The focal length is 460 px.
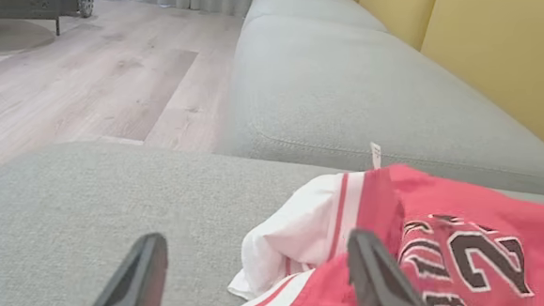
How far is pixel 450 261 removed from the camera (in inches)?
11.04

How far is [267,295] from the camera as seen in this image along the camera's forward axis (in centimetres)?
24.4

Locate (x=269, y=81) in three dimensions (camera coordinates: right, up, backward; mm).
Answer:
(-8, 131, -851)

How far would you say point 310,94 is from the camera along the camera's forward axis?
2.540 ft

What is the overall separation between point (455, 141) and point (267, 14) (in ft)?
3.336

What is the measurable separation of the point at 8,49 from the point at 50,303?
1.995 metres

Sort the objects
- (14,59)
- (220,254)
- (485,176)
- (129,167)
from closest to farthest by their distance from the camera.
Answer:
(220,254), (129,167), (485,176), (14,59)

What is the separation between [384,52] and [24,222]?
970 millimetres

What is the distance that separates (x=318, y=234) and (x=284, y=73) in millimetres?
625

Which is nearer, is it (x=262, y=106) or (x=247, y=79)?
(x=262, y=106)

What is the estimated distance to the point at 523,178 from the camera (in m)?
0.696

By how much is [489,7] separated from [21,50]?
5.819ft

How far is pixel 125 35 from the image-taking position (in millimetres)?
2439

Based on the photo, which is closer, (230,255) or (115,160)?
(230,255)

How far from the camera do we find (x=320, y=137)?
0.670 meters

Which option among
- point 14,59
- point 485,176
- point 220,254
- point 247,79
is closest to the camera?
point 220,254

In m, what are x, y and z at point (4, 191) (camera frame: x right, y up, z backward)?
(-0.233, -0.034, -0.384)

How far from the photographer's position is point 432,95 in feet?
2.833

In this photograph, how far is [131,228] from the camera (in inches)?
13.60

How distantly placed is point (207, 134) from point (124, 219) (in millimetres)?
1081

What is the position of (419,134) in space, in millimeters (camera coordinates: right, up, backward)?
(220, 27, -707)

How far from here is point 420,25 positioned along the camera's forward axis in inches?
64.64

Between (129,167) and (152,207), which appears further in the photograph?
(129,167)
